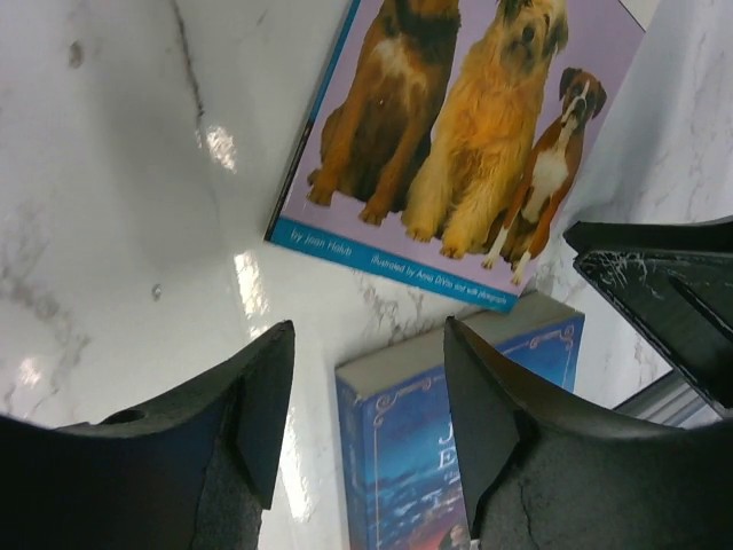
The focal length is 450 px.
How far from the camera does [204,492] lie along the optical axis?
0.228 feet

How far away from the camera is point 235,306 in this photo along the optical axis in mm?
182

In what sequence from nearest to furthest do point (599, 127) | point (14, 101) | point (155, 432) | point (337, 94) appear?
point (155, 432), point (14, 101), point (337, 94), point (599, 127)

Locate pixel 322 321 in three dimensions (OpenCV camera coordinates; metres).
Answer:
(-0.023, 0.021, 0.207)

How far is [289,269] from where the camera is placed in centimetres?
18.9

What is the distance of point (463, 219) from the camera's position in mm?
216

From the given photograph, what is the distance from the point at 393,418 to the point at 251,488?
13.0cm

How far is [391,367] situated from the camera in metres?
0.219

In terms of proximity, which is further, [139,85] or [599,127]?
[599,127]

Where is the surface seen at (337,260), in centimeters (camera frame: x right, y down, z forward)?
(-1.5, -0.7, 19.1)

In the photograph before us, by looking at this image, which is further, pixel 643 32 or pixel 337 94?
pixel 643 32

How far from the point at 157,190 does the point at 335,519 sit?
0.213m

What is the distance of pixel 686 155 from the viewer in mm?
321

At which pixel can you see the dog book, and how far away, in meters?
(458, 138), 0.199 meters

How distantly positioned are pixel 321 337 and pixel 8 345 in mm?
115

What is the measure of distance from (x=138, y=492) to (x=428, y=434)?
201mm

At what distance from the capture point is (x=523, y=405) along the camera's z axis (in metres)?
0.080

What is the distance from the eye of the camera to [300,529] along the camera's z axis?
25.2 cm
